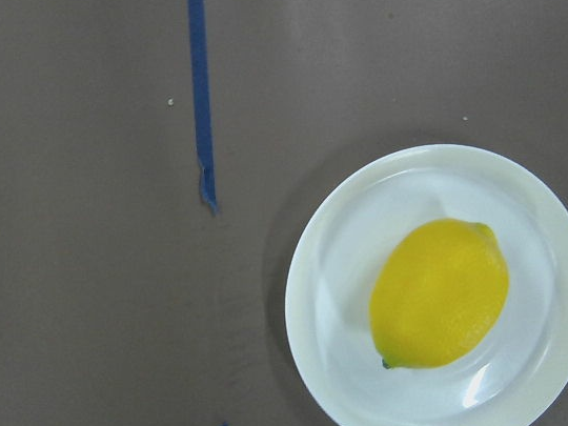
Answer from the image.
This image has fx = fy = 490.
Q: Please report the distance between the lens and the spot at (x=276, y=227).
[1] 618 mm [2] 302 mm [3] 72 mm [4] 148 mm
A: [2] 302 mm
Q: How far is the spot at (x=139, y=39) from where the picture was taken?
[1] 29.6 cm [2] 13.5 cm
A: [1] 29.6 cm
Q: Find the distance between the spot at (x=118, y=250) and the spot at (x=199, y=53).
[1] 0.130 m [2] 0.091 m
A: [1] 0.130 m
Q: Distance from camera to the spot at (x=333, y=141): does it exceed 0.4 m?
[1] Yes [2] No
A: [2] No
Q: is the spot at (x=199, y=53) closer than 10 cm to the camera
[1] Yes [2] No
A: [2] No
